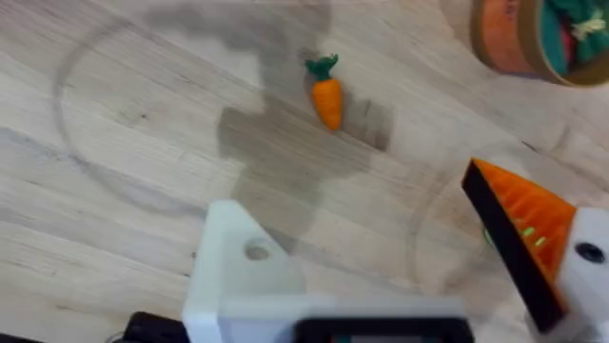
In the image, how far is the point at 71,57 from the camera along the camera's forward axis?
0.324 meters

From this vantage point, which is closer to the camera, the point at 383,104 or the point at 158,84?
the point at 158,84

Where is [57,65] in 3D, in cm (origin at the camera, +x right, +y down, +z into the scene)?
(-22.7, -10.2, 32.2)

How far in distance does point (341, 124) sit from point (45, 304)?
1.200ft

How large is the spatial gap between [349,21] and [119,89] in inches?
9.50

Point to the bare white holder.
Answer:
(238, 272)

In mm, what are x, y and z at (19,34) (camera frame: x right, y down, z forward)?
(-254, -126, 312)

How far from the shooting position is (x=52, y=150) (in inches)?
13.19

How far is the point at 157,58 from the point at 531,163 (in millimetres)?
455

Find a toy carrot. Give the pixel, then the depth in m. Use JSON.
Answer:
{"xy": [327, 93], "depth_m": 0.347}

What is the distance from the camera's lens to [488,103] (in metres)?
0.411

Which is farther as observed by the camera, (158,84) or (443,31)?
(443,31)

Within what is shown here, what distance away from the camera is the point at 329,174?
1.290 feet

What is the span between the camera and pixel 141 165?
353mm

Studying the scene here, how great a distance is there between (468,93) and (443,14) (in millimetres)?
93

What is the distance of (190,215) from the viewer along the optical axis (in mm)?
372

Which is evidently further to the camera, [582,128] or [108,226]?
[582,128]

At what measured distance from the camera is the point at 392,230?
0.422 metres

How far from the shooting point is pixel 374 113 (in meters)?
0.388
